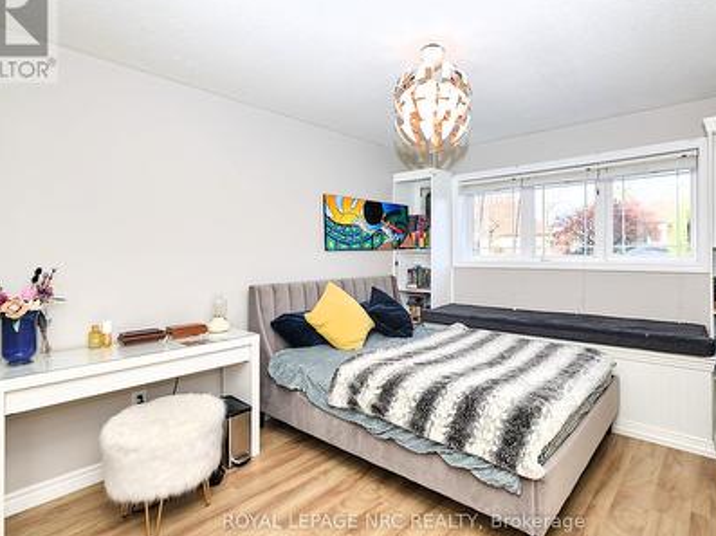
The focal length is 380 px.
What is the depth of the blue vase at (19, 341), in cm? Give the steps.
Edge pixels: (28, 311), (27, 363)
Actual span ≈ 26.4 cm
Apparent span = √((28 − 27)² + (363 − 311)²) = 52 px
Depth = focal length × actual span ÷ apparent span = 380 × 26.4 ÷ 52 = 192.9 cm
